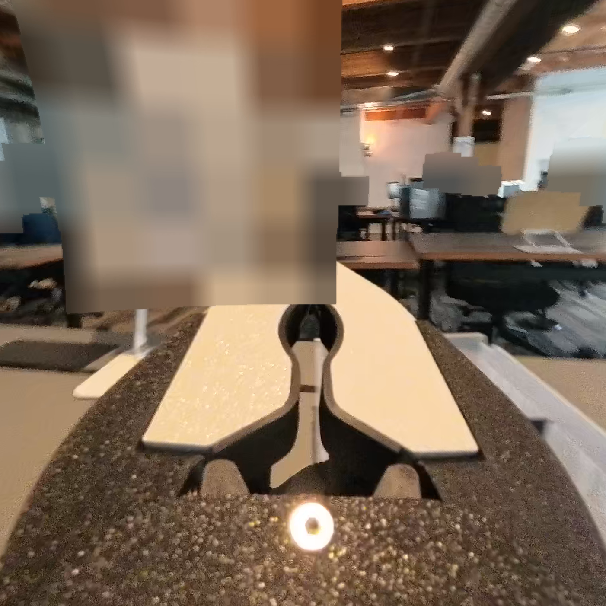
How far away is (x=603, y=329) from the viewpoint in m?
2.559

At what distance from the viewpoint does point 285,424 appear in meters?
0.072

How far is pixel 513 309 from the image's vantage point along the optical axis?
1910 millimetres

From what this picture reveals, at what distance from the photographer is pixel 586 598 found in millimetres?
49

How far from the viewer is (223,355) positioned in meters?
0.084

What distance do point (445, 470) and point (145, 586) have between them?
4.8 centimetres

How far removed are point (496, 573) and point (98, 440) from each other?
0.067 meters

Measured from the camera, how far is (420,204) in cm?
244.2

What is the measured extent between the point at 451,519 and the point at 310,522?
0.021 m

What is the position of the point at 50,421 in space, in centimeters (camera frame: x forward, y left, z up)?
(48.4, 33.6, -15.4)

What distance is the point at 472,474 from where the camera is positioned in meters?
0.063

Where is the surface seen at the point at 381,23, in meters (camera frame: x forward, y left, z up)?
(4.584, -1.108, 3.934)

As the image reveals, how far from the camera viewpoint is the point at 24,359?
2.185 feet

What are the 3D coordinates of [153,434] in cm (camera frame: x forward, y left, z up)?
(6.8, 2.8, -2.4)

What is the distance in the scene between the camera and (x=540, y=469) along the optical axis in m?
0.064
